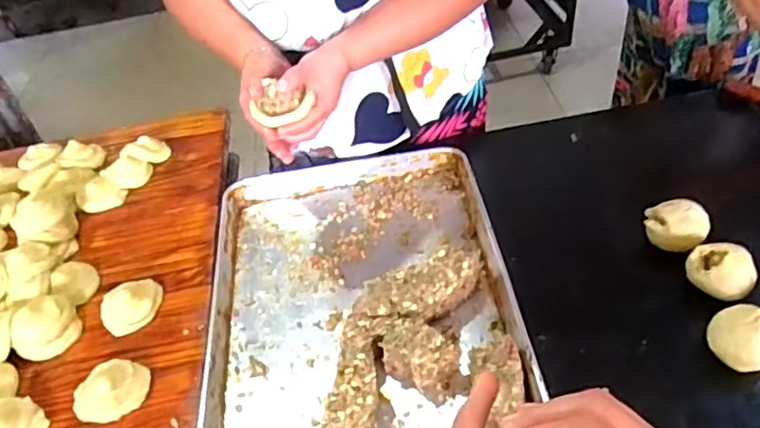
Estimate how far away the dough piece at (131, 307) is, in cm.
83.9
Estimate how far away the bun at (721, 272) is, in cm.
75.6
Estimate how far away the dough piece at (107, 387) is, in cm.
74.0
